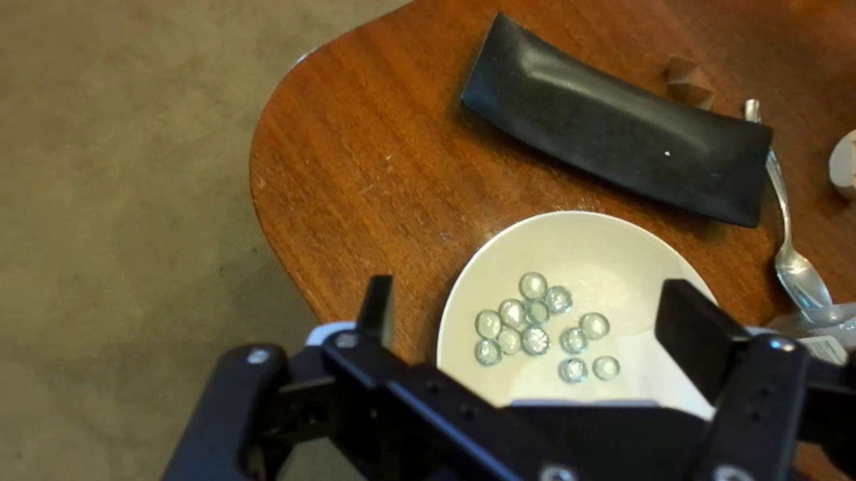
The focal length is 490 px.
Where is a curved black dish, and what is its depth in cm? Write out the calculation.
Pixel: (616, 127)
Endpoints: (474, 64), (763, 186)
Span in pixels = √((763 − 474)² + (186 − 64)²) = 314 px
Real span ≈ 25.7 cm
Depth = focal length × real span ÷ span in pixels = 490 × 25.7 ÷ 314 = 40.1 cm
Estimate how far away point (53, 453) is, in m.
0.954
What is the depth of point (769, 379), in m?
0.096
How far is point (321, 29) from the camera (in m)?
1.316
